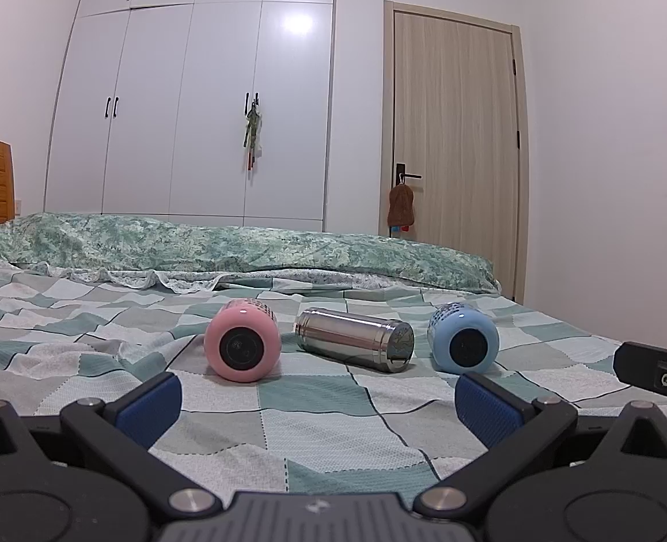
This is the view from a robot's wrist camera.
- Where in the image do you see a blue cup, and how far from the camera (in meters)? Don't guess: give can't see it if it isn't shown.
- column 463, row 337, 0.5 meters
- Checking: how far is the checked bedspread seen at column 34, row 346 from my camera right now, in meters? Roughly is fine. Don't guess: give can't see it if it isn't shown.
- 0.4 meters
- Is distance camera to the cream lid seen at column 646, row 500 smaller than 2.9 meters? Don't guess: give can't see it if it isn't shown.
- can't see it
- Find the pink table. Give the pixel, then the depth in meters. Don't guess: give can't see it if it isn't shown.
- can't see it
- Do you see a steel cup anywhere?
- Yes
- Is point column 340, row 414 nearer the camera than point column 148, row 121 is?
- Yes
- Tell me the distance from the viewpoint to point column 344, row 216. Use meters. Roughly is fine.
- 2.4 meters
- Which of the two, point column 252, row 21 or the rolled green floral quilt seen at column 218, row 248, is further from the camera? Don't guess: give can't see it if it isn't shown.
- Point column 252, row 21
